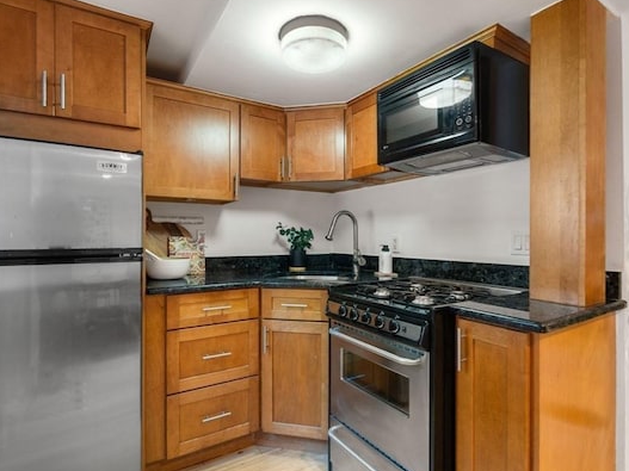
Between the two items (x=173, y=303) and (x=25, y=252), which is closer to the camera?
(x=25, y=252)

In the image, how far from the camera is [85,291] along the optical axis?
1528 mm

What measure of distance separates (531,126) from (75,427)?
2.29 m

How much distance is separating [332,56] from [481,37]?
0.68 meters

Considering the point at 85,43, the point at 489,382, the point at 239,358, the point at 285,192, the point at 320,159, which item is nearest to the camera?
the point at 489,382

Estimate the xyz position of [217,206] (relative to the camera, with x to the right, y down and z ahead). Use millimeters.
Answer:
(-707, -210, 2674)

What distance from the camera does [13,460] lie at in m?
1.40

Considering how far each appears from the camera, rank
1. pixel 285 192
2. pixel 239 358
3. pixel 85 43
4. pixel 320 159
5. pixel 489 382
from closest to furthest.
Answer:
1. pixel 489 382
2. pixel 85 43
3. pixel 239 358
4. pixel 320 159
5. pixel 285 192

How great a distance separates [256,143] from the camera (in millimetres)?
2475

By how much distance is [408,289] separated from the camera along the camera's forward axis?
6.20ft

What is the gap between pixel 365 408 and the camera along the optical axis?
5.55 feet

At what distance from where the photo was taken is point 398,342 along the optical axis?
58.9 inches

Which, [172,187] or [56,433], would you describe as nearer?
[56,433]

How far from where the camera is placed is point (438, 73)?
1.67m

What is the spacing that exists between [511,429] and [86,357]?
1655 mm

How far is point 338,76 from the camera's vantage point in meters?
2.09

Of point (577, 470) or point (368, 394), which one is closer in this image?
point (577, 470)

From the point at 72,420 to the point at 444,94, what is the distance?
213cm

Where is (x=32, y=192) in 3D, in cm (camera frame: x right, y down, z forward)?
(-110, -17, 144)

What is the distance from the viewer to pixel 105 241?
1.58 meters

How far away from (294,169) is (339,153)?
0.34 metres

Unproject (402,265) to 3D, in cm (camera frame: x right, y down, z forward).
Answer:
(61, 21, 251)

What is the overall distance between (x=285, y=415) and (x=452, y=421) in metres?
1.05
